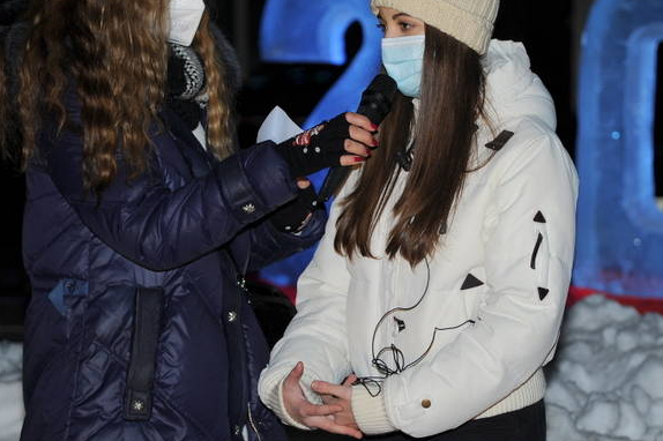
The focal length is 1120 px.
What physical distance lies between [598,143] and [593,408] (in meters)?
3.17

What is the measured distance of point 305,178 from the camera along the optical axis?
2.64 metres

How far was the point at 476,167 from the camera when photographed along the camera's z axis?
2.48 m

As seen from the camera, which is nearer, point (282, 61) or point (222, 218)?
point (222, 218)

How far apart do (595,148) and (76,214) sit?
5.25 m

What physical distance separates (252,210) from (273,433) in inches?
24.3

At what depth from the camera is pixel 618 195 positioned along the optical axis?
7.26m

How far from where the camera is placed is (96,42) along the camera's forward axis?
2.57m

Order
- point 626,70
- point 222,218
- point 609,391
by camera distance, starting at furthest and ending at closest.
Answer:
point 626,70 → point 609,391 → point 222,218

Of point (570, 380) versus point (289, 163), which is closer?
point (289, 163)

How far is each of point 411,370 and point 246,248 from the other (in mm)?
653

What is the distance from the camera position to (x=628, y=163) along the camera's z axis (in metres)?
7.24

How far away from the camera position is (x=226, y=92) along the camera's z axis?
2.96 m

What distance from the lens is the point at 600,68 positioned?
7233 mm

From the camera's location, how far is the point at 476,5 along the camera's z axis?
8.30ft

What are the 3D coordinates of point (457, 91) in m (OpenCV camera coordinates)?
(0.29, -0.29, 2.52)

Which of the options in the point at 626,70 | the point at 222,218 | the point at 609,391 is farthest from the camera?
the point at 626,70

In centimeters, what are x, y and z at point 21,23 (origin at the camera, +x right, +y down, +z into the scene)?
(-73, -46, 268)

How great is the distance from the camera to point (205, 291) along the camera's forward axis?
8.52 ft

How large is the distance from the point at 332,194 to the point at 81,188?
0.60 m

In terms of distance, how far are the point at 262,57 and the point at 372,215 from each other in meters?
5.07

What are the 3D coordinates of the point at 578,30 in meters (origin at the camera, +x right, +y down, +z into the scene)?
(3.46, -2.67, 15.45)
